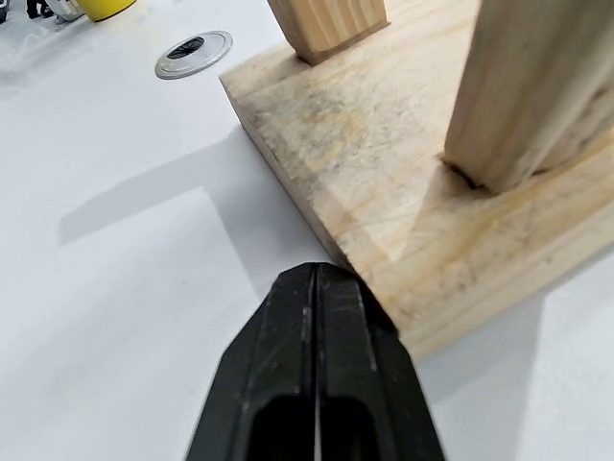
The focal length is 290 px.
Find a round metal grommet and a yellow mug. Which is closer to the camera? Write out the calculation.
Round metal grommet: at (197, 53), depth ~ 22.6 cm
Yellow mug: at (97, 13), depth ~ 35.7 cm
Depths: 22.6 < 35.7
Closer: round metal grommet
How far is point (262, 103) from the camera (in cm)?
12.4
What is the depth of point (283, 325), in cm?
6.5
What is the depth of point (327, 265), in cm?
8.9
